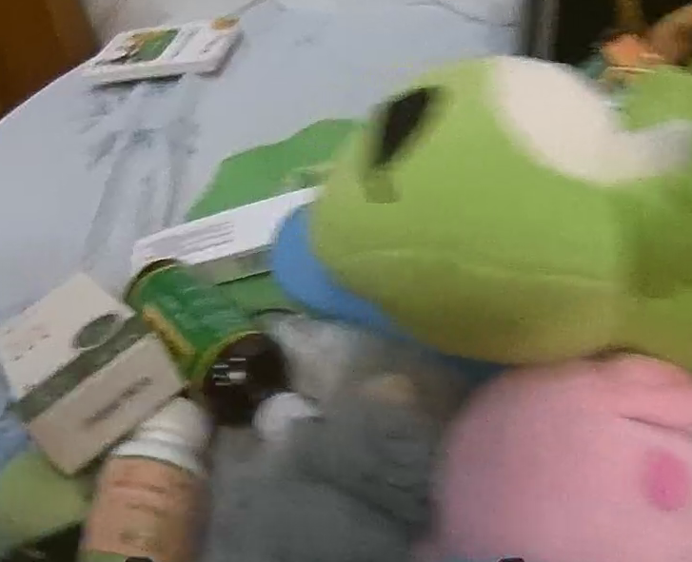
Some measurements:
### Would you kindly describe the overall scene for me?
Soft toys and small packaged items are gathered on a pale, bed-like surface. A large green plush and a pink plush fill the right side, while boxes and bottles lie on the left. The picture is somewhat blurry, as if the camera was moving.

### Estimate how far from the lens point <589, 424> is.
About 148mm.

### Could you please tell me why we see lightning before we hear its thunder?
Light travels through air much faster than sound does, so the flash reaches us first.

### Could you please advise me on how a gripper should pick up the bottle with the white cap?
Close the gripper gently around the sides of the bottle's body rather than pulling on its cap.

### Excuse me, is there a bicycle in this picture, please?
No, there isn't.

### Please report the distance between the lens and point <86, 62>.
I'd say 680mm.

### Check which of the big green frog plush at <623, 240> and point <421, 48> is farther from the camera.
I'd go with point <421, 48>.

